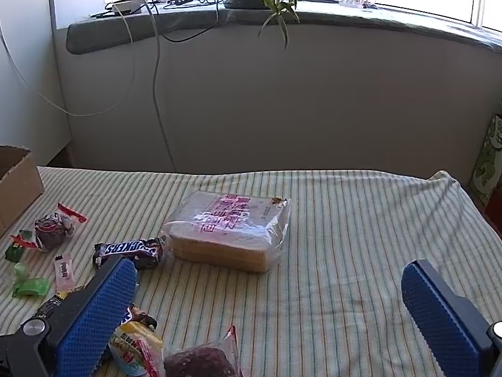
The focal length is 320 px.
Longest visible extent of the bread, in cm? 11.1 cm
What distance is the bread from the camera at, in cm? 27.4 cm
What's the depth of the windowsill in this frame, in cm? 64.1 cm
